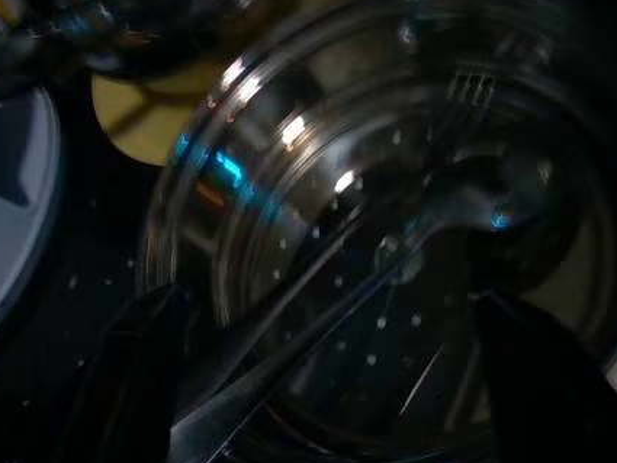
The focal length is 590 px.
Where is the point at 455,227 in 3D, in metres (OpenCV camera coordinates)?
(0.054, -0.002, 0.223)

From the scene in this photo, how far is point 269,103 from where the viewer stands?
252 millimetres

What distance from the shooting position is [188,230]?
0.808ft

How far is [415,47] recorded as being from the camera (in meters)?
0.237

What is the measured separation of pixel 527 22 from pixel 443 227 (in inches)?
3.06

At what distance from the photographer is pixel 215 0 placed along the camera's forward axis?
255mm

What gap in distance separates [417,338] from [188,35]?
16.4 cm

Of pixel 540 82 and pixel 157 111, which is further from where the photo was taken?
pixel 157 111

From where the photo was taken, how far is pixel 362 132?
25.5 cm

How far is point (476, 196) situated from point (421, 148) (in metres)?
0.034

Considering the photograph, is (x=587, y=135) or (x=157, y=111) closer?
(x=587, y=135)

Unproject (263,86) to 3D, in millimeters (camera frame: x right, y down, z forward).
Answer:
(-19, -61, 249)

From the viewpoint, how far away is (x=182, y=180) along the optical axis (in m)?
0.246

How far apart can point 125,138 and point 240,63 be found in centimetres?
11.4

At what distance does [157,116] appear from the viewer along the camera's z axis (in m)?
0.324

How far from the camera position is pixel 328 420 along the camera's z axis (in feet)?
0.717
